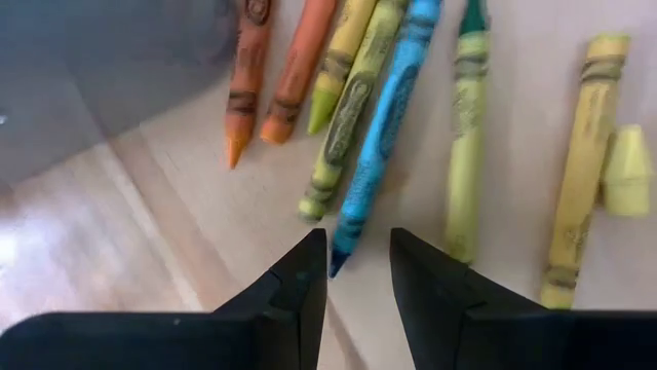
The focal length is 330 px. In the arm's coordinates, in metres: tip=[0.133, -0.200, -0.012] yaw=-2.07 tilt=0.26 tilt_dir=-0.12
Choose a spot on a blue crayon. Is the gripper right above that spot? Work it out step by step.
Blue crayon: at (385, 122)
Spot straight below the gripper: (361, 245)
Gap right in the image ≈ 0.007 m
Gap up in the image ≈ 0.039 m
Image right, in the arm's axes = (cos(yaw), sin(yaw)) = (cos(-2.07), sin(-2.07)) = (-0.479, -0.878)
Image up, in the arm's axes = (-sin(yaw), cos(yaw)) = (0.878, -0.479)
Move = gap right × image right + gap up × image up = 0.007 × (-0.479, -0.878) + 0.039 × (0.878, -0.479) = (0.031, -0.025) m
Goal = tip + move = (0.133, -0.200) + (0.031, -0.025) = (0.164, -0.225) m
Distance to move = √(0.031² + (-0.025)²) = 0.040 m
Lined up (within 0.02 m)? 0.040 ≥ 0.02, so no
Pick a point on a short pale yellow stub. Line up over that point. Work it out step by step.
Short pale yellow stub: at (626, 176)
Spot straight below the gripper: (361, 245)
Gap right in the image ≈ 0.077 m
Gap up in the image ≈ 0.024 m
Image right, in the arm's axes = (cos(yaw), sin(yaw)) = (cos(-2.07), sin(-2.07)) = (-0.479, -0.878)
Image up, in the arm's axes = (-sin(yaw), cos(yaw)) = (0.878, -0.479)
Move = gap right × image right + gap up × image up = 0.077 × (-0.479, -0.878) + 0.024 × (0.878, -0.479) = (-0.016, -0.079) m
Goal = tip + move = (0.133, -0.200) + (-0.016, -0.079) = (0.117, -0.279) m
Distance to move = √((-0.016)² + (-0.079)²) = 0.081 m
Lined up before moving (within 0.02 m)? 0.081 ≥ 0.02, so no
